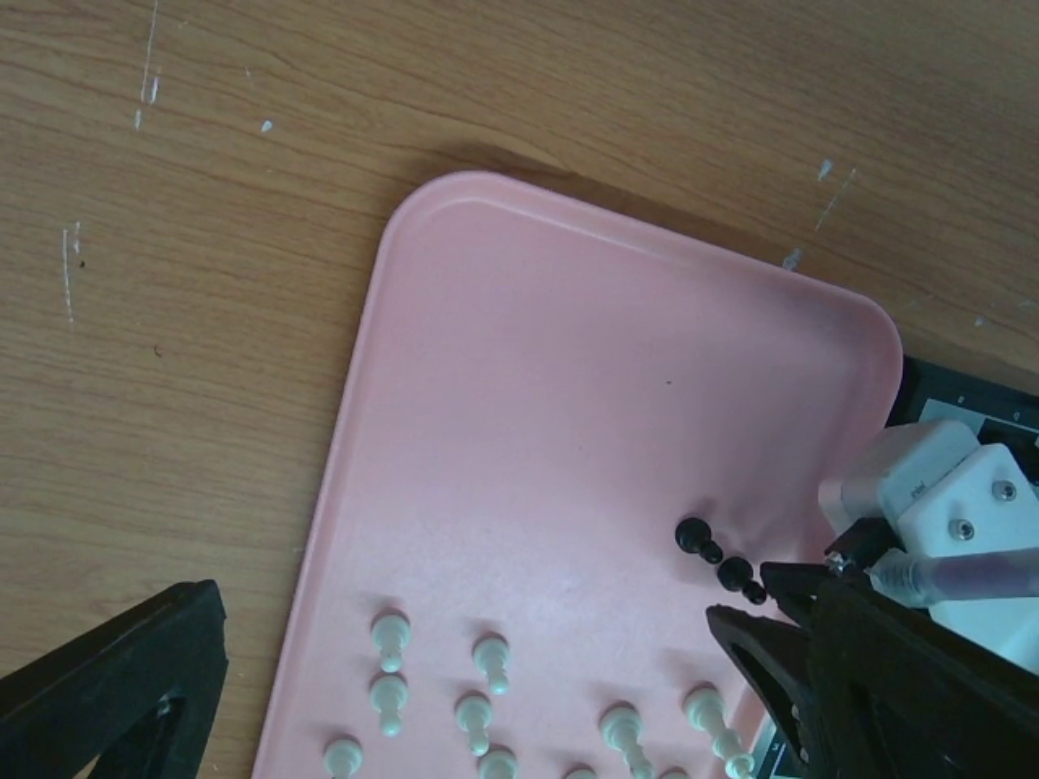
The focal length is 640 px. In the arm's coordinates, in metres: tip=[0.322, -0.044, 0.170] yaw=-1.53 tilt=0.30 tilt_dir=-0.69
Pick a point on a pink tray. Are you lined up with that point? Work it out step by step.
Pink tray: at (578, 374)
Where the gripper would land: (436, 399)
Offset right in the picture ≈ 0.056 m
Offset up in the picture ≈ 0.008 m
Picture right, in the arm's axes = (cos(yaw), sin(yaw)) = (cos(-1.53), sin(-1.53)) = (0.041, -0.999)
Picture up, in the arm's axes = (-sin(yaw), cos(yaw)) = (0.999, 0.041)
Move = offset right · picture right + offset up · picture up = 0.056 · (0.041, -0.999) + 0.008 · (0.999, 0.041) = (0.010, -0.056) m
New position = tip + move = (0.322, -0.044) + (0.010, -0.056) = (0.332, -0.100) m
Length of the move = √(0.010² + (-0.056)²) = 0.057 m
Lined up (within 0.02 m)? 0.057 ≥ 0.02, so no
